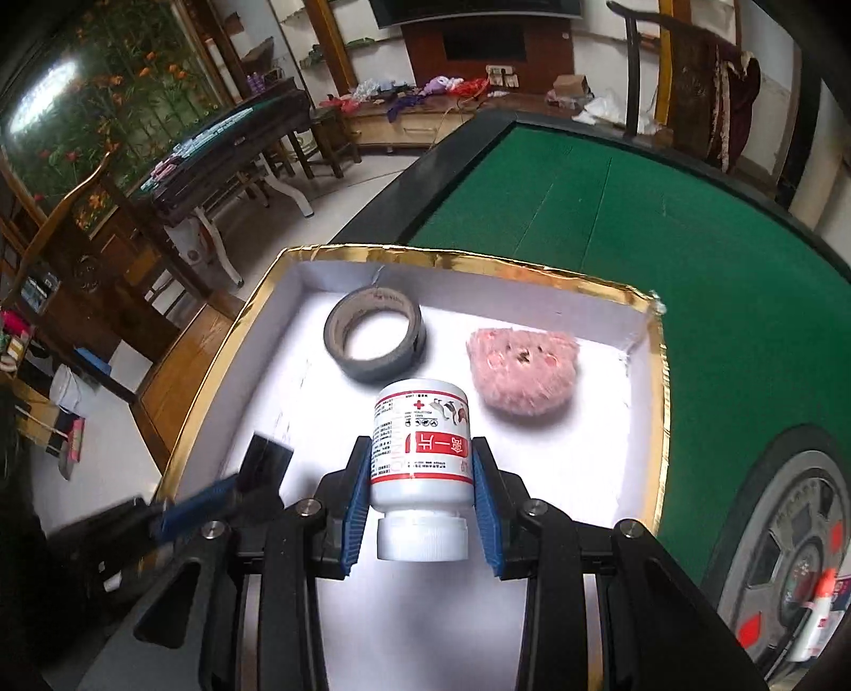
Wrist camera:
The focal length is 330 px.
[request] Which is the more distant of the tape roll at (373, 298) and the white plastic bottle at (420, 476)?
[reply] The tape roll.
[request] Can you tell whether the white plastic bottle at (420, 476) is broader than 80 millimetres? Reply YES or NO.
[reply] NO.
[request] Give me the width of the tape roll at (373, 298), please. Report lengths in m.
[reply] 0.054 metres.
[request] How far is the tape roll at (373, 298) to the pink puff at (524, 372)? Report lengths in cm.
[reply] 10.3 centimetres.
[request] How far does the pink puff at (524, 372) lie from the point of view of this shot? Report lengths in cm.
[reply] 14.1 centimetres.
